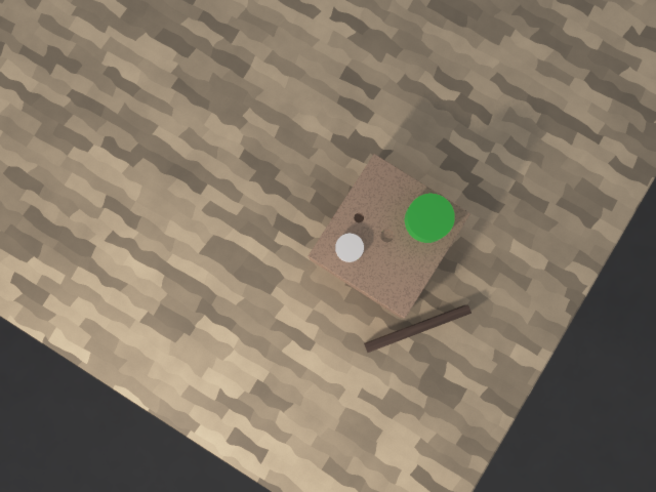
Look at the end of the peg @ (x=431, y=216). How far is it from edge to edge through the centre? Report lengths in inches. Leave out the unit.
1.7
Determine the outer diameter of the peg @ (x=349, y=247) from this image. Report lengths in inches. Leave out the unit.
1.0
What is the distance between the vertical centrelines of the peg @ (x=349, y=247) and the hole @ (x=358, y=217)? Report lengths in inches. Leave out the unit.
1.2
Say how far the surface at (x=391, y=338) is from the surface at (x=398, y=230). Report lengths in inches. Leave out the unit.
4.2
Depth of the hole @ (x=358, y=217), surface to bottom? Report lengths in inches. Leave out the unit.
0.3
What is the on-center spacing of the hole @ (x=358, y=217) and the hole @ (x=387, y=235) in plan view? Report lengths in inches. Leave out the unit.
1.2
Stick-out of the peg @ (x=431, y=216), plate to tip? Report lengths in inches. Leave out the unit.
0.9
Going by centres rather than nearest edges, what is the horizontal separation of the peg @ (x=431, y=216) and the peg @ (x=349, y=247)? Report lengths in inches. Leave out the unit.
3.0
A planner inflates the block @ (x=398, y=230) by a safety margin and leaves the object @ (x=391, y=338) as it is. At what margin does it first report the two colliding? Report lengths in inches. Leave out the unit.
0.4
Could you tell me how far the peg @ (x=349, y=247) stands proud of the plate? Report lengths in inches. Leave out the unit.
0.4
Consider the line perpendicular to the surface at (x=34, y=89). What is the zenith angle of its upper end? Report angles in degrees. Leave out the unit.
0
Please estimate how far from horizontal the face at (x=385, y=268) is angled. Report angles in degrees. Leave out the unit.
0
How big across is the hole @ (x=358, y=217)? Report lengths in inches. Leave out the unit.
0.4
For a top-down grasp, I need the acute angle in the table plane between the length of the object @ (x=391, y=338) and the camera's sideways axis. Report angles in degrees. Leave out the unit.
21
